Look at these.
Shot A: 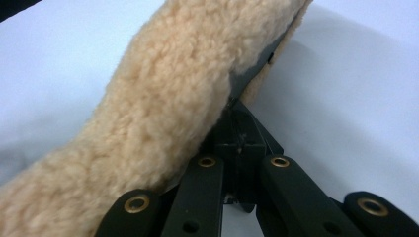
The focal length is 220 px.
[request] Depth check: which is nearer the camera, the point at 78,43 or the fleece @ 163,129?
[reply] The fleece @ 163,129
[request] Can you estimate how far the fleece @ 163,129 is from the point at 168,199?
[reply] 0.9 inches
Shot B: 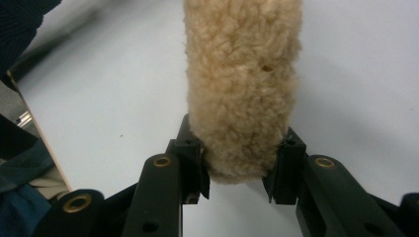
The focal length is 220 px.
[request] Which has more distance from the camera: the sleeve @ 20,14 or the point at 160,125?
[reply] The sleeve @ 20,14
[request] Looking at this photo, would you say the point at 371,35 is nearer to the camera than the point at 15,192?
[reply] Yes
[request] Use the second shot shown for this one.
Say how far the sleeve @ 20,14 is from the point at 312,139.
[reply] 11.7 inches
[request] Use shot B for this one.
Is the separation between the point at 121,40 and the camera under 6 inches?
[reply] No
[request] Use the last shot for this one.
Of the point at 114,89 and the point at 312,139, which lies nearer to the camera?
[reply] The point at 312,139
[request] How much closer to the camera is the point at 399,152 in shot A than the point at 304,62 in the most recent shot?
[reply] 1.5 inches
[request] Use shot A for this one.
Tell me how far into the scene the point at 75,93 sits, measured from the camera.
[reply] 9.0 inches
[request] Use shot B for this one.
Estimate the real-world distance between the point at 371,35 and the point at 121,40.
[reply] 9.8 inches
